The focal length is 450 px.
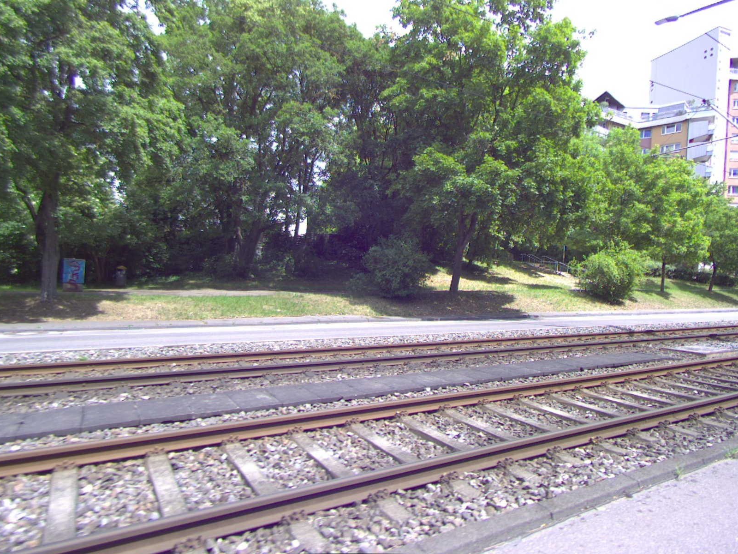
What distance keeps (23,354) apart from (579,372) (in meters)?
8.79

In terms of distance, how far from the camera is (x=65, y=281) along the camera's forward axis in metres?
18.6

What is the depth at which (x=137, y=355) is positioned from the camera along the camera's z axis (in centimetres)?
722

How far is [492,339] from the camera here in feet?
37.5

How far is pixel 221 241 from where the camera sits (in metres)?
28.6

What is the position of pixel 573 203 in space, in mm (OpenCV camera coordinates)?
(8587, -2972, 19454)

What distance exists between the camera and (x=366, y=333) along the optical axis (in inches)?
423

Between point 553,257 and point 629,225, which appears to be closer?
point 629,225

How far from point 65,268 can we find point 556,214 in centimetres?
2054

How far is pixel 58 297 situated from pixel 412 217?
49.8ft

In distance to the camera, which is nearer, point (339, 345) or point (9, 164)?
point (339, 345)

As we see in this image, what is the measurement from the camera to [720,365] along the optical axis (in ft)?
30.0

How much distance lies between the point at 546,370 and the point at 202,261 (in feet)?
76.4

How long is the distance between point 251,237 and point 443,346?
17808mm

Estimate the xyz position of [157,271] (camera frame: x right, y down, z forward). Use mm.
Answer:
(-12733, -334, 26802)

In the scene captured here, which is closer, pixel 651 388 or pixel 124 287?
pixel 651 388

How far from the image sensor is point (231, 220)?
26.4 m

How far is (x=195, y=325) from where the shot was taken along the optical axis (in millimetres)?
12727

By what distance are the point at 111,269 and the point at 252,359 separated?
2191 centimetres

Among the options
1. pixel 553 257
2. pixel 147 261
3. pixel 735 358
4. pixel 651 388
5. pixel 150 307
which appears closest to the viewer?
pixel 651 388

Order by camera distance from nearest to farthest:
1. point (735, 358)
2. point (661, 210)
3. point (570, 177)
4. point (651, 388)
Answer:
point (651, 388) → point (735, 358) → point (570, 177) → point (661, 210)

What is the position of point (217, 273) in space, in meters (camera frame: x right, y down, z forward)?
(-8.91, -0.22, 26.33)

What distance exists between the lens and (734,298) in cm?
4063
